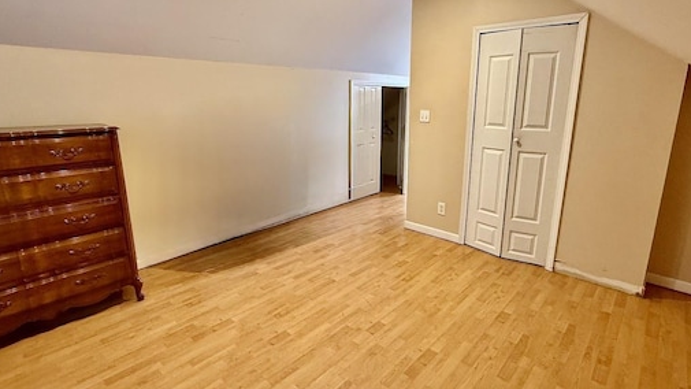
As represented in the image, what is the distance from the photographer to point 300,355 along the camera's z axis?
1.98 metres

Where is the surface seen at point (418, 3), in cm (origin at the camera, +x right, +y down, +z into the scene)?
(66, -173, 306)

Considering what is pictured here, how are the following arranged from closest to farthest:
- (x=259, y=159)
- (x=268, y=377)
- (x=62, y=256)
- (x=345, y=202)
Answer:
(x=268, y=377)
(x=62, y=256)
(x=259, y=159)
(x=345, y=202)

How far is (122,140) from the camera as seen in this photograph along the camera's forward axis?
2.72 metres

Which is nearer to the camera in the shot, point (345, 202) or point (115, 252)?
point (115, 252)

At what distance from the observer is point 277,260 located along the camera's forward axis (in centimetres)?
307

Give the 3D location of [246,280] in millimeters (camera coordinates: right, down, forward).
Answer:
(-729, 635, 2767)

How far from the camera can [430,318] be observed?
2237 mm

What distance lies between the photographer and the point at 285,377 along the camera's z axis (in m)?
1.83

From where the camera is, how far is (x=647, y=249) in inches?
89.9

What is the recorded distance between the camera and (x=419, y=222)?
3578 mm

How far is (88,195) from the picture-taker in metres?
2.24

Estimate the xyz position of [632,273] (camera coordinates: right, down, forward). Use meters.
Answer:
(2.03, 0.55, 2.38)

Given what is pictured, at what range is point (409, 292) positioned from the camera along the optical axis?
2.53m

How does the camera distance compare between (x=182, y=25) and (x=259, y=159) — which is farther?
(x=259, y=159)

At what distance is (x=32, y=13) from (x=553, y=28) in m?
3.25

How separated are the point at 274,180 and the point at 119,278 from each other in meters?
1.71

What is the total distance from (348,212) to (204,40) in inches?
92.6

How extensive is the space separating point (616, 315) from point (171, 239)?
3.36 meters

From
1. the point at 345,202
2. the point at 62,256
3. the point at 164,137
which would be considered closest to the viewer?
the point at 62,256

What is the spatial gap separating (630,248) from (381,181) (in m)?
3.42

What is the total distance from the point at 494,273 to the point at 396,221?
1377mm

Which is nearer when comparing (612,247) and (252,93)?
(612,247)
